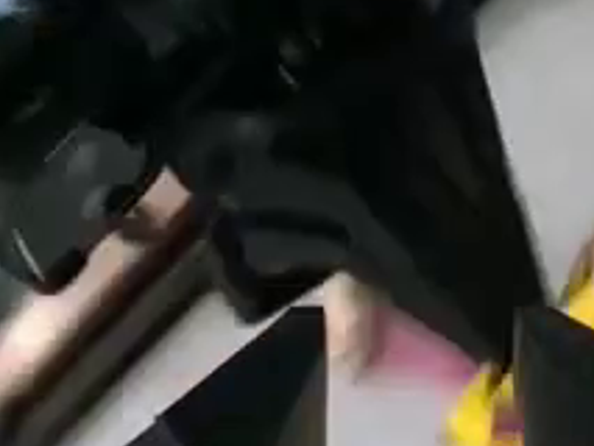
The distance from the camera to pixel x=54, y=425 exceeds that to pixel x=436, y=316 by 17 in.
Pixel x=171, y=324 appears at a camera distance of 23 in.
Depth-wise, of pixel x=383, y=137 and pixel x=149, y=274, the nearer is pixel x=383, y=137.
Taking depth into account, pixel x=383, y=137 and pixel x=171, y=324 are 17 in apart.
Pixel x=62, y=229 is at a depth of 8 in.
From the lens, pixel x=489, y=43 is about 19 in away.
